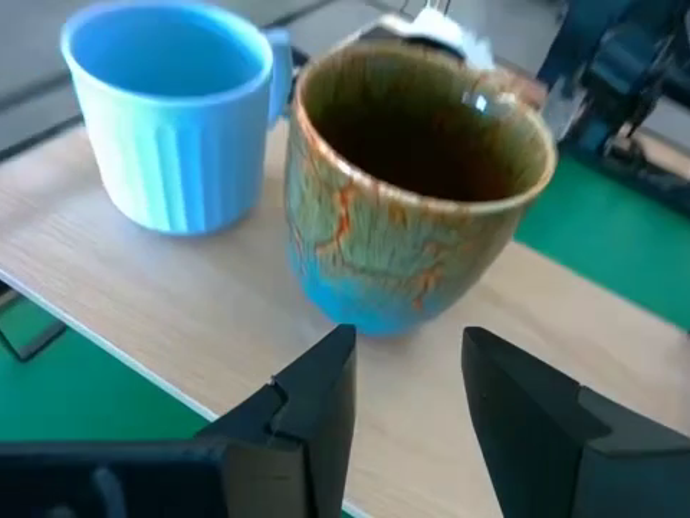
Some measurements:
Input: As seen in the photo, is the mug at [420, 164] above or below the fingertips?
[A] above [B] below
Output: [A]
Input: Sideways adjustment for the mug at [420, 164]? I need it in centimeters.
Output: right by 1.5 centimeters
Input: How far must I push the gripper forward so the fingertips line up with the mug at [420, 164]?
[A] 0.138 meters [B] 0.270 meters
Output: [A]
